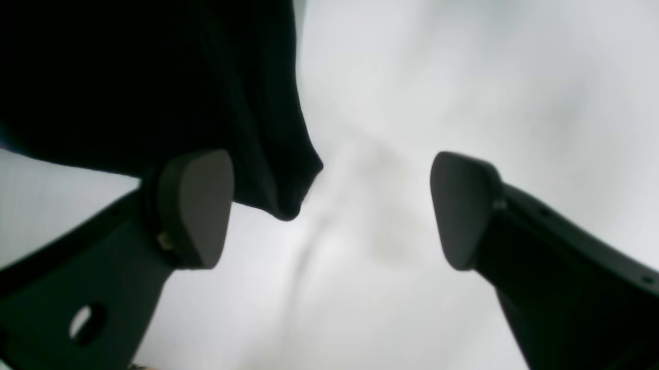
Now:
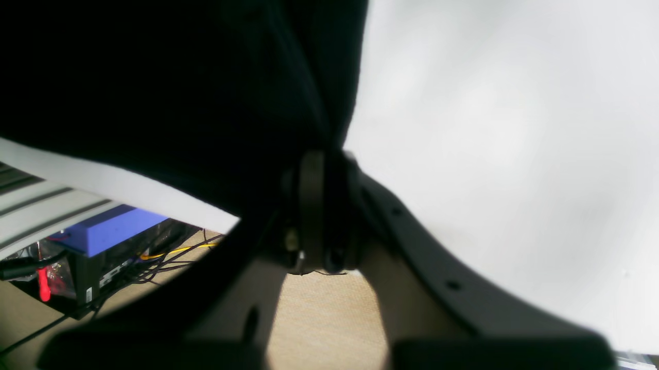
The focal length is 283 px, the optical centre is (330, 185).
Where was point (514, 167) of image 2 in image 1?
[331, 318]
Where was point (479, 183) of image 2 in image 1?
[311, 330]
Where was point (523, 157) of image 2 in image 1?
[334, 312]
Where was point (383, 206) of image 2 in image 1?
on the gripper
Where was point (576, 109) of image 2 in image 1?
[359, 282]
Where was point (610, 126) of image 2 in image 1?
[382, 291]
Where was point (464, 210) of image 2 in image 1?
[306, 348]
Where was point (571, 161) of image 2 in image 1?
[365, 313]
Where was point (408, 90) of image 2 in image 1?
[254, 274]
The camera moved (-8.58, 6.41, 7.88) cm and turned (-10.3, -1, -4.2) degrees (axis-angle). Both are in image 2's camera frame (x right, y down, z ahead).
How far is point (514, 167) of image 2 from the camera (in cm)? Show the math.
In image 1: (331, 318)
Lens distortion: small
Corrected for the turn = (331, 318) rotated by (10.3, 1, 4.2) degrees = (328, 260)
Shift in x = 328 − 514 = -186 px
Pixels from centre = 328 − 330 = -2 px
Depth = (focal length × move right − pixels from centre × move ahead) / shift = (283 × (-8.58) − (-2) × 7.88) / (-186) = (-2428.14 − (-15.76)) / (-186) = -2412.38 / (-186) = 13.0 cm
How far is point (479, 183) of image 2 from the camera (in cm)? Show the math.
In image 1: (311, 330)
Lens distortion: small
Corrected for the turn = (311, 330) rotated by (10.3, 1, 4.2) degrees = (309, 269)
Shift in x = 309 − 479 = -170 px
Pixels from centre = 309 − 330 = -21 px
Depth = (focal length × move right − pixels from centre × move ahead) / shift = (283 × (-8.58) − (-21) × 7.88) / (-170) = (-2428.14 − (-165.48)) / (-170) = -2262.66 / (-170) = 13.3 cm
